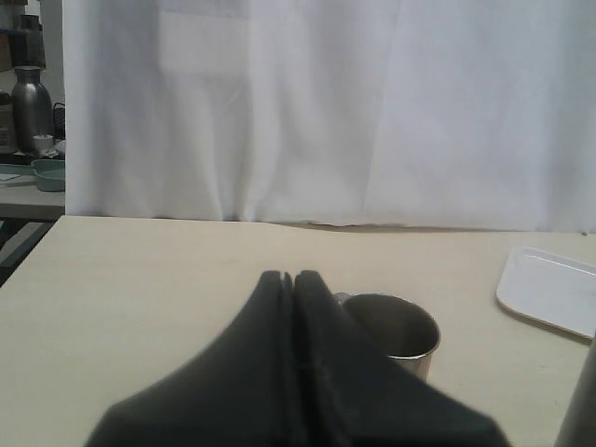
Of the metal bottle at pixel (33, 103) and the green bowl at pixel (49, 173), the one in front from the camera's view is the green bowl.
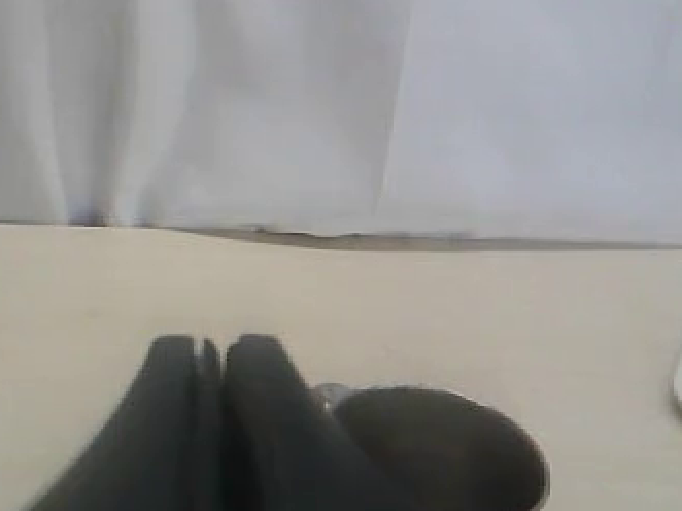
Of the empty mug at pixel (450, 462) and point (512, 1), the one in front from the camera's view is the empty mug at pixel (450, 462).
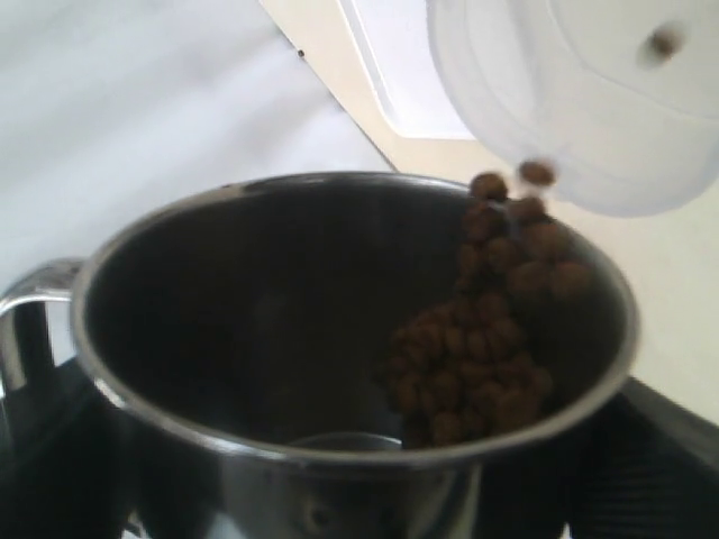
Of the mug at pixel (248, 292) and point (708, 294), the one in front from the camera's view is the mug at pixel (248, 292).
